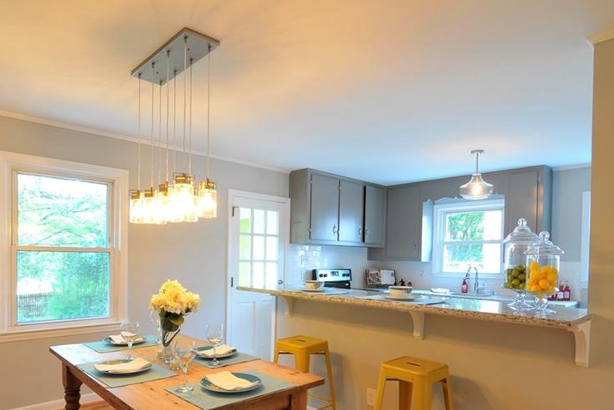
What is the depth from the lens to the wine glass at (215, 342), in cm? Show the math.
Edges: (215, 323), (215, 364)
Actual span across the view ≈ 22.4 cm
Span in pixels = 364 − 323 = 41 px
Focal length ≈ 380 px
Depth = focal length × actual span / span in pixels = 380 × 22.4 / 41 = 207.6 cm
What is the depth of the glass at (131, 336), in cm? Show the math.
Edges: (135, 322), (129, 355)
Actual span across the view ≈ 19.1 cm
Span in pixels = √((135 − 129)² + (355 − 322)²) = 34 px
Depth = focal length × actual span / span in pixels = 380 × 19.1 / 34 = 213.5 cm
